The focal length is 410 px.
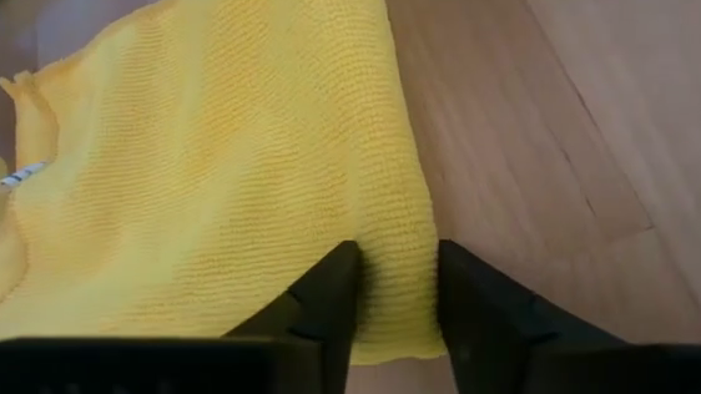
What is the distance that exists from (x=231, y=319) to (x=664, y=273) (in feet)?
0.351

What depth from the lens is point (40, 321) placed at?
0.150m

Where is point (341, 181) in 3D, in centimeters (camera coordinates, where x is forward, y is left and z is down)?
(11.2, 0.3, -0.4)

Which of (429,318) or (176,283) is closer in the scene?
(429,318)

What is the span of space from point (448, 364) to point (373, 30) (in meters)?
0.091

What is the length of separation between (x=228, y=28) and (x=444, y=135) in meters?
0.083

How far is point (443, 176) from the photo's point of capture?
0.106 m

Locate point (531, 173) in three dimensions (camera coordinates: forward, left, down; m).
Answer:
(0.095, -0.043, -0.006)

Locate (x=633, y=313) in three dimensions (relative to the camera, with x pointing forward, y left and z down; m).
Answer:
(0.081, -0.058, 0.024)

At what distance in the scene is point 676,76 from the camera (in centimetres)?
8.3

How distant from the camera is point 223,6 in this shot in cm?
13.6

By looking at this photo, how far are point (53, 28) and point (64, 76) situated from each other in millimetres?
73

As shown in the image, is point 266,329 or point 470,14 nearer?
point 266,329

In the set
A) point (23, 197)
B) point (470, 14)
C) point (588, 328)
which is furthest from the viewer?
point (23, 197)

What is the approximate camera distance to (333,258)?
9.0 centimetres

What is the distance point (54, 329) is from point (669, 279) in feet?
0.601

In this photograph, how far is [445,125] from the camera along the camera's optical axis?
10.8 cm

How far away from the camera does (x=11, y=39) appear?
25.3 centimetres

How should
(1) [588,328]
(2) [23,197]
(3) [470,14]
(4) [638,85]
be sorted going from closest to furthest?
(1) [588,328] → (4) [638,85] → (3) [470,14] → (2) [23,197]

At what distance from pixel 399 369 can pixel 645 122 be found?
0.081 meters

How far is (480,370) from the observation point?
0.076 meters

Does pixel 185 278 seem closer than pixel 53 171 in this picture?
Yes

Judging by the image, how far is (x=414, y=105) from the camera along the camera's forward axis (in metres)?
0.113
